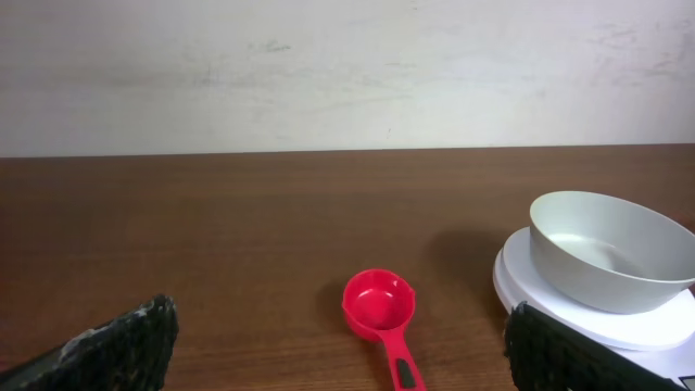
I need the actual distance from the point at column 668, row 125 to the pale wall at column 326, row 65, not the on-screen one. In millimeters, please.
Approximately 648 millimeters
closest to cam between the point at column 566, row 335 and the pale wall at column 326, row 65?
The point at column 566, row 335
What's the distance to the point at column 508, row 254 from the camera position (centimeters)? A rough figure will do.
Approximately 32 centimeters
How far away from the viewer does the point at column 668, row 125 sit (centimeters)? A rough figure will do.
Approximately 66 centimeters
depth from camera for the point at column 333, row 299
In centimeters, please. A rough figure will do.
Approximately 33 centimeters
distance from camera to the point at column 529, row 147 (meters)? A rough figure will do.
Approximately 0.66 meters
